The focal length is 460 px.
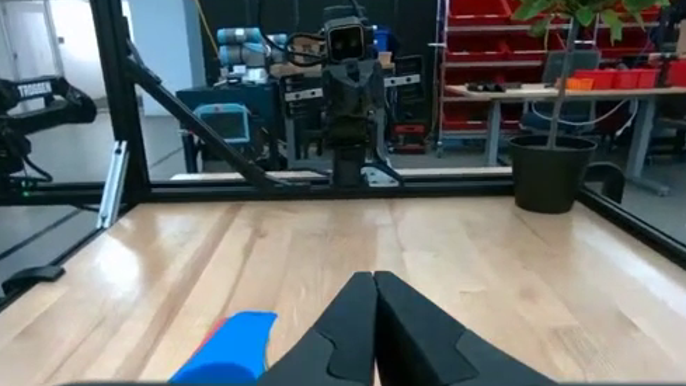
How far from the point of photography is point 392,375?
8.4cm

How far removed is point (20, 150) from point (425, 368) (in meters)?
0.914

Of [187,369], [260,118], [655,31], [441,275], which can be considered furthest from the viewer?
[655,31]

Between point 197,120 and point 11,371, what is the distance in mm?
454

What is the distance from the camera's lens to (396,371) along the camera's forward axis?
81 mm

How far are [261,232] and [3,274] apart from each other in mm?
2415

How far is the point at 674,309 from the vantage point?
422mm

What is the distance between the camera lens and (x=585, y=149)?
0.631 m

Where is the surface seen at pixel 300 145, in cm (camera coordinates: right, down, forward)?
(-29.0, -32.4, 313.1)

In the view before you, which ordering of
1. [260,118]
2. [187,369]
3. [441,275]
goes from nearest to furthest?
[187,369], [441,275], [260,118]

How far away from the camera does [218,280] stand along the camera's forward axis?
491 mm

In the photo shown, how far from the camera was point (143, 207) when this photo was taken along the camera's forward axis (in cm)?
73.0

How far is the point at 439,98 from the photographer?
416.4cm

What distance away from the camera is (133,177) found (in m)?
0.732

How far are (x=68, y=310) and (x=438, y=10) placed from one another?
4409mm

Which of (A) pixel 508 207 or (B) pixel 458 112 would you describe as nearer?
(A) pixel 508 207

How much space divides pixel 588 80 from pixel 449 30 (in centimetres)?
141.1

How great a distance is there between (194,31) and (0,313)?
4.955 metres

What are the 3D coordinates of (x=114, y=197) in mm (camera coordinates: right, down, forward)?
(-347, 6, 677)

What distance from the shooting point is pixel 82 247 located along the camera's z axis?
581mm

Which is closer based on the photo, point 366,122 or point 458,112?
point 366,122

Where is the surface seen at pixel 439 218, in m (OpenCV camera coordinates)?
(0.138, 0.037, 0.656)

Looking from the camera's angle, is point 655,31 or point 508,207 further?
point 655,31
